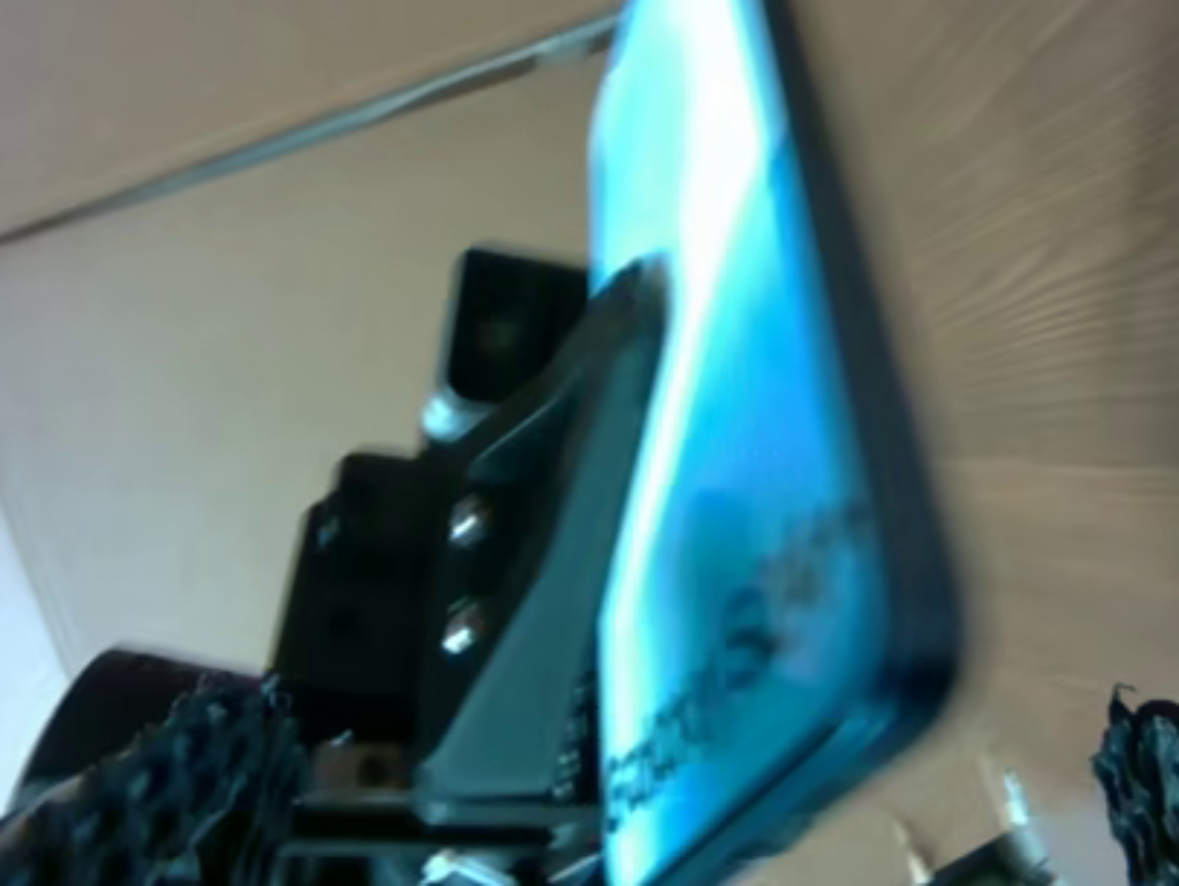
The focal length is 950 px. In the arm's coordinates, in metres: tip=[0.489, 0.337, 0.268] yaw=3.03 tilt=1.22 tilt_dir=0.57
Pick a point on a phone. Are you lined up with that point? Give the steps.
Phone: at (779, 640)
Going straight down, the gripper lands at: (716, 745)
Error right in the picture ≈ -0.001 m
Error up in the picture ≈ 0.028 m
Picture right, in the arm's axes = (cos(yaw), sin(yaw)) = (cos(3.03), sin(3.03)) = (-0.994, 0.111)
Picture up, in the arm's axes = (-sin(yaw), cos(yaw)) = (-0.111, -0.994)
Move = error right × picture right + error up × picture up = -0.001 × (-0.994, 0.111) + 0.028 × (-0.111, -0.994) = (-0.002, -0.028) m
New position = tip + move = (0.489, 0.337) + (-0.002, -0.028) = (0.487, 0.309) m
Length of the move = √((-0.002)² + (-0.028)²) = 0.028 m
Lined up (within 0.02 m)? 0.028 ≥ 0.02, so no
